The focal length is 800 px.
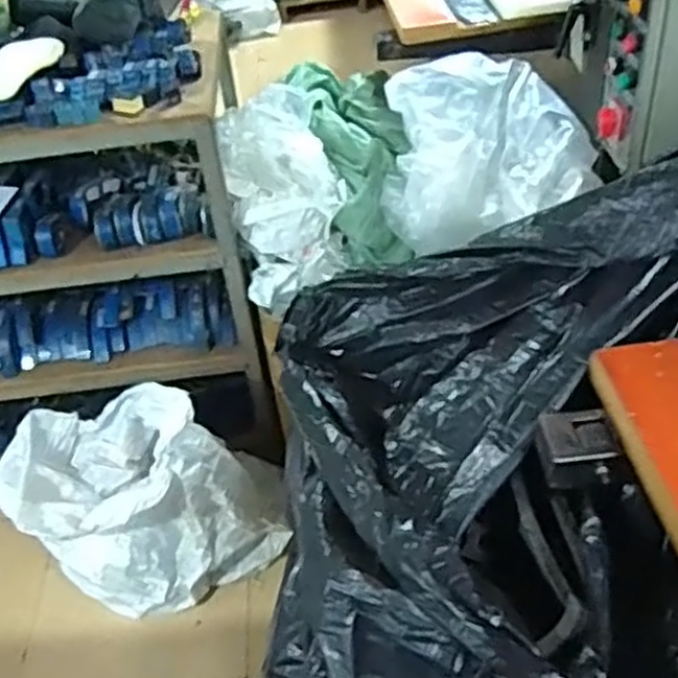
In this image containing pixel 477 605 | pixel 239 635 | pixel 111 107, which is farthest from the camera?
pixel 239 635

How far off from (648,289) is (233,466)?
0.950 metres

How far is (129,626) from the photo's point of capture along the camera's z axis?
1.744 meters

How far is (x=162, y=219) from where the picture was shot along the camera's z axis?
1629mm

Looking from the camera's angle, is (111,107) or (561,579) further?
(111,107)

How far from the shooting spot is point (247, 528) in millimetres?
1798

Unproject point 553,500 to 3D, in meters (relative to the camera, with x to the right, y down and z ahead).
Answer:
(0.252, 0.190, 0.943)

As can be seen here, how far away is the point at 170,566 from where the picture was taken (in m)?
1.755

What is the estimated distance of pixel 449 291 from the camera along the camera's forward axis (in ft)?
3.509

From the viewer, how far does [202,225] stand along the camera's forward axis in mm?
1637

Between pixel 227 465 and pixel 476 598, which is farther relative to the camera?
pixel 227 465

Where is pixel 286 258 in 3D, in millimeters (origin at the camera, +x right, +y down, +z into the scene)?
(-109, -167, 1660)

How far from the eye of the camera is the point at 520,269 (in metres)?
1.004

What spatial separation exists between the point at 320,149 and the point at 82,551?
992 mm

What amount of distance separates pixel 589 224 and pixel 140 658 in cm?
135.1

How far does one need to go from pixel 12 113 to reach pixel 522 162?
0.956 meters

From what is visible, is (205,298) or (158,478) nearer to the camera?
(158,478)

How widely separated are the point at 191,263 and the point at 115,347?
0.327 m

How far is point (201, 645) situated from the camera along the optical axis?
5.597 ft

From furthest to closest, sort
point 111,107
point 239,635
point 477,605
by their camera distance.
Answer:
point 239,635 → point 111,107 → point 477,605

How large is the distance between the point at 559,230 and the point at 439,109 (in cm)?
74.2

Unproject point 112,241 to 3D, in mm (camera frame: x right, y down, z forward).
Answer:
(-466, -200, 1637)

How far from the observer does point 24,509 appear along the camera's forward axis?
5.275 feet
